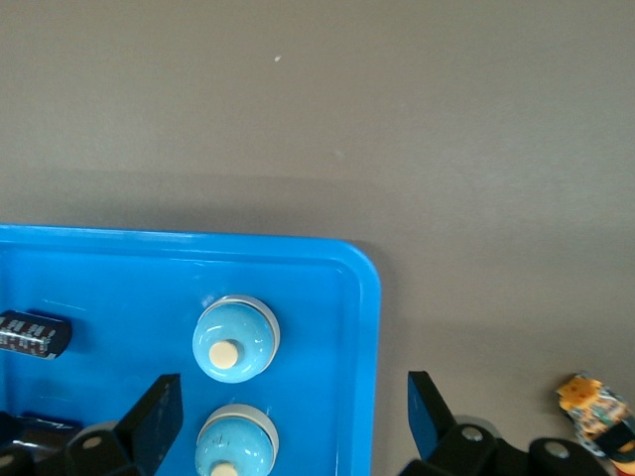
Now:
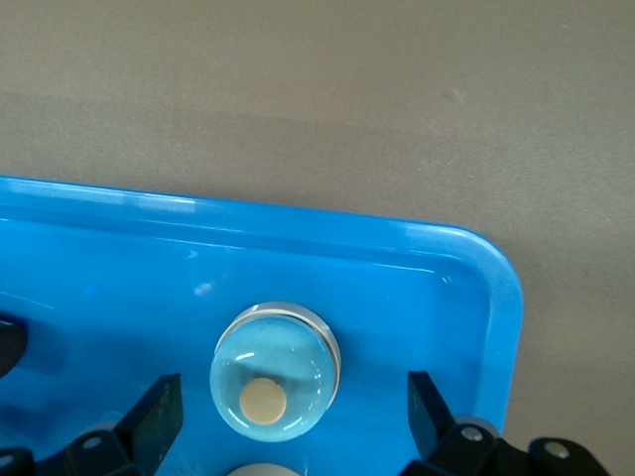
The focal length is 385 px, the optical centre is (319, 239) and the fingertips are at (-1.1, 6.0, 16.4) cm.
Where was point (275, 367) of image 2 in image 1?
[231, 334]
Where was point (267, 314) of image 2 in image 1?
[228, 303]
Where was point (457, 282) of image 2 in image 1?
[344, 274]
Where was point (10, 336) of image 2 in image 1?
[60, 330]
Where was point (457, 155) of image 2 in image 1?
[341, 192]
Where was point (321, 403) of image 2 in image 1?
[263, 355]
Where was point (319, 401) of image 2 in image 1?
[262, 354]
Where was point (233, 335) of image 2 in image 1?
[206, 317]
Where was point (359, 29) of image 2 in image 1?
[276, 114]
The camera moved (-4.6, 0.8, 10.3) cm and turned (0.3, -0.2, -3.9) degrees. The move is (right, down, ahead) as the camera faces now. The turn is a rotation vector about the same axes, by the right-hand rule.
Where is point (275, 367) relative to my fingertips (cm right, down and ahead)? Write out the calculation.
Match in image 1: (231, 334)
Lens distortion: small
Without the rotation = (231, 334) rotated by (-0.3, 0.2, 3.9) degrees = (226, 330)
Disparity in x = 226 - 275 = -49 px
Pixels from centre = 226 - 319 = -93 px
Depth = (focal length * move right - pixels from centre * move ahead) / disparity = (385 * (-4.6) - (-93) * 10.3) / (-49) = (-1771 - (-957.9)) / (-49) = -813.1 / (-49) = 16.6 cm
Right of the camera = (x - centre x) * depth / focal length = (275 - 319) * 16.6 / 385 = -1.9 cm
Down from the camera = (y - centre y) * depth / focal length = (367 - 239) * 16.6 / 385 = 5.5 cm
From the fingertips = (right, down, depth) - fingertips = (-1.9, 5.5, 16.6) - (-1.1, 6.0, 16.4) = (-0.8, -0.5, 0.2) cm
If I closed now, would that point be between the fingertips? yes
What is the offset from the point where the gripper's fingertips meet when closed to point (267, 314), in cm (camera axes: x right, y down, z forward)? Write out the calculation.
Match in image 1: (228, 303)
Lens distortion: small
Without the rotation = (228, 303) rotated by (-0.3, 0.2, 3.9) degrees = (225, 299)
Disparity in x = 225 - 267 = -42 px
Pixels from centre = 225 - 319 = -94 px
Depth = (focal length * move right - pixels from centre * move ahead) / disparity = (385 * (-4.6) - (-94) * 10.3) / (-42) = (-1771 - (-968.2)) / (-42) = -802.8 / (-42) = 19.1 cm
Right of the camera = (x - centre x) * depth / focal length = (267 - 319) * 19.1 / 385 = -2.6 cm
Down from the camera = (y - centre y) * depth / focal length = (314 - 239) * 19.1 / 385 = 3.7 cm
From the fingertips = (right, down, depth) - fingertips = (-2.6, 3.7, 19.1) - (-1.1, 6.0, 16.4) = (-1.5, -2.3, 2.7) cm
If I closed now, would that point be between the fingertips? no
